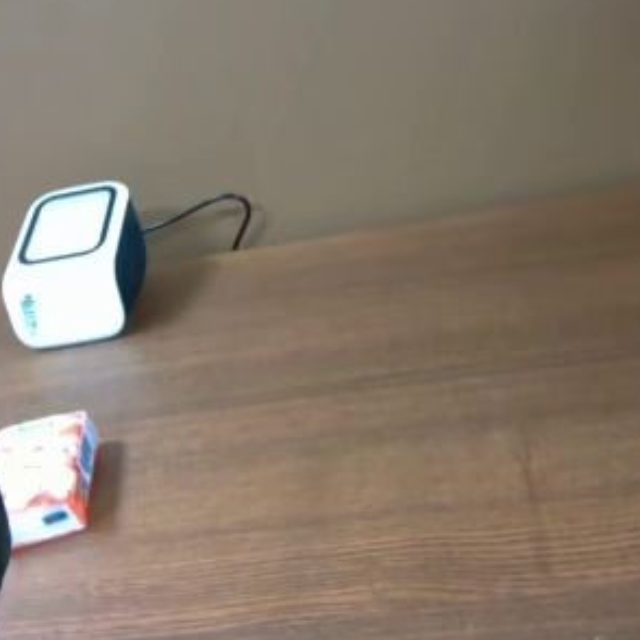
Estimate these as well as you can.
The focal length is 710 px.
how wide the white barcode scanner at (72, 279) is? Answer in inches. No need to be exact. ~4 inches
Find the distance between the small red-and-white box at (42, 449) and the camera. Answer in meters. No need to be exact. ~0.38 meters
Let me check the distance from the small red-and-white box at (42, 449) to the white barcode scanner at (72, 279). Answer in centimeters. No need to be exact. ~17 centimeters
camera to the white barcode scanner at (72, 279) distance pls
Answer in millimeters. ~520 millimeters
